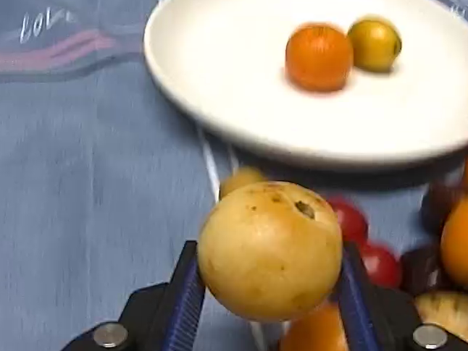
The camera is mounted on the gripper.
To grab the yellow-green citrus from the side while staying clear of the tan round fruit at x=270, y=252, approach from its right or left side, camera's view?
Options: left | right
=> right
If a function returns true when its first argument is nearer the camera, does `check(the yellow-green citrus, the tan round fruit at x=270, y=252)` return true?
Options: no | yes
=> no
To drag the yellow-green citrus away from the centre of the photo, which way should it be pulled, right or left?
Options: right | left
=> right
To make the yellow-green citrus as far from the camera as the tan round fruit at x=270, y=252, which way would the yellow-green citrus need to move, away from the camera or toward the camera?
Options: toward the camera | away from the camera
=> toward the camera
